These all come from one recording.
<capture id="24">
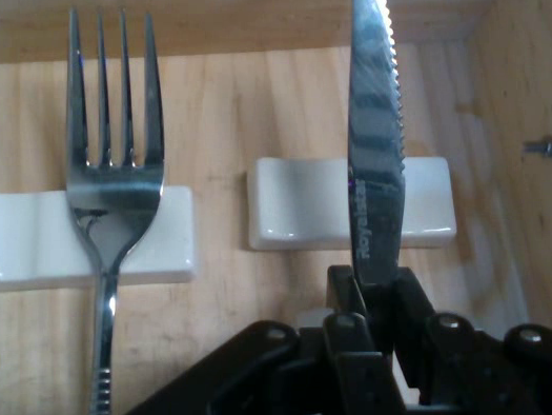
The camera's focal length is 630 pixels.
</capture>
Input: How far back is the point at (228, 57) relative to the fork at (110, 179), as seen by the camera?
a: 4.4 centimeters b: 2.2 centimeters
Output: a
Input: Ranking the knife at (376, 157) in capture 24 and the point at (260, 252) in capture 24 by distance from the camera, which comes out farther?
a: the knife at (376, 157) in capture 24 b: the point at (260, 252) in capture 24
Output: b
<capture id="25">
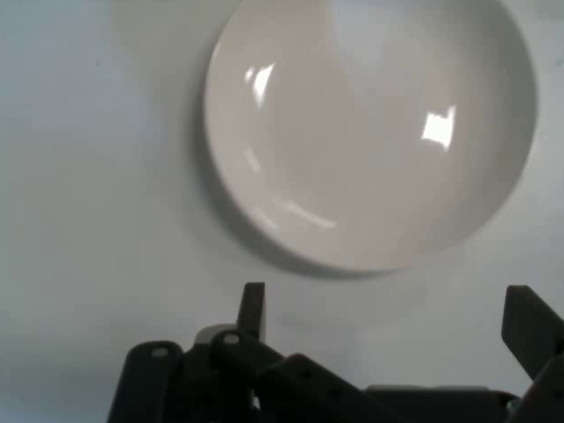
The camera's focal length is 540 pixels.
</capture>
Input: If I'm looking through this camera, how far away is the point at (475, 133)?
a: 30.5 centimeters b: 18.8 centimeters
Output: a
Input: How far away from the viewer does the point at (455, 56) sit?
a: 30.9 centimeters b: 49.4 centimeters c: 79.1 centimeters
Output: a
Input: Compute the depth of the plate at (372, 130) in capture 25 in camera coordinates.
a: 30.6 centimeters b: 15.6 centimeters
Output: a
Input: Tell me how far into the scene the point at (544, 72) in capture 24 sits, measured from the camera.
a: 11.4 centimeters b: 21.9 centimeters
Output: b
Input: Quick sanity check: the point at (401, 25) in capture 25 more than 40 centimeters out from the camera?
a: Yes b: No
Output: b
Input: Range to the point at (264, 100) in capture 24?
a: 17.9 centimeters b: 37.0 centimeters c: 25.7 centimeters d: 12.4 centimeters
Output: c
